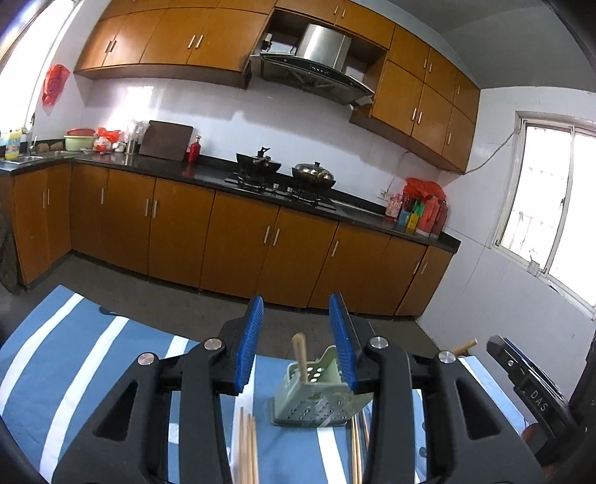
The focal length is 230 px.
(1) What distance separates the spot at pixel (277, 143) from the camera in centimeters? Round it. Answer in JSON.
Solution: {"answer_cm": 172}
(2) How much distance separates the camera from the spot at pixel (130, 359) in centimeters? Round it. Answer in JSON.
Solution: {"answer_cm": 27}
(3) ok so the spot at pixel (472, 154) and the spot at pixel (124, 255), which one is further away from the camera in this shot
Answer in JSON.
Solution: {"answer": "spot at pixel (472, 154)"}
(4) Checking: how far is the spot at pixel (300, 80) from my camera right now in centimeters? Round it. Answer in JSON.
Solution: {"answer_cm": 138}
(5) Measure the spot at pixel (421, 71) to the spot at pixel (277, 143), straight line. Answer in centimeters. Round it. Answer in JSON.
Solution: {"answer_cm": 139}
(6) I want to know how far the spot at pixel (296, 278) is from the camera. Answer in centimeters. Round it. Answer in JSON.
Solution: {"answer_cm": 153}
